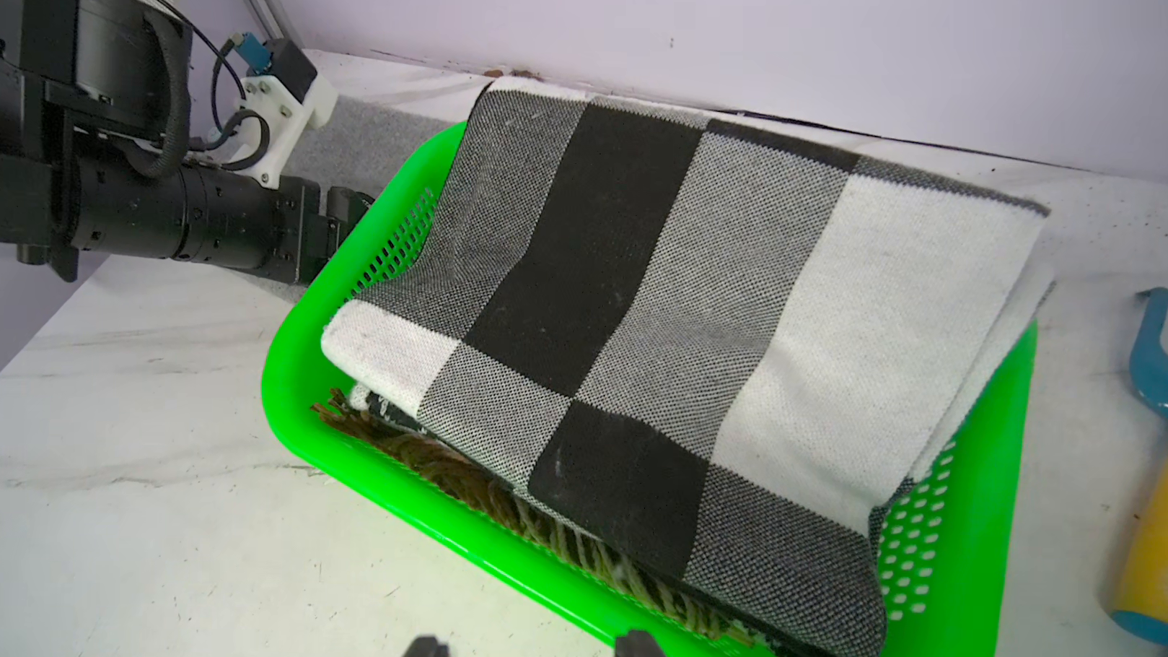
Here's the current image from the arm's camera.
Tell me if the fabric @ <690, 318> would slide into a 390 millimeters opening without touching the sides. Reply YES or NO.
YES.
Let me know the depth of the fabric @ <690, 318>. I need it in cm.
27.3 centimeters.
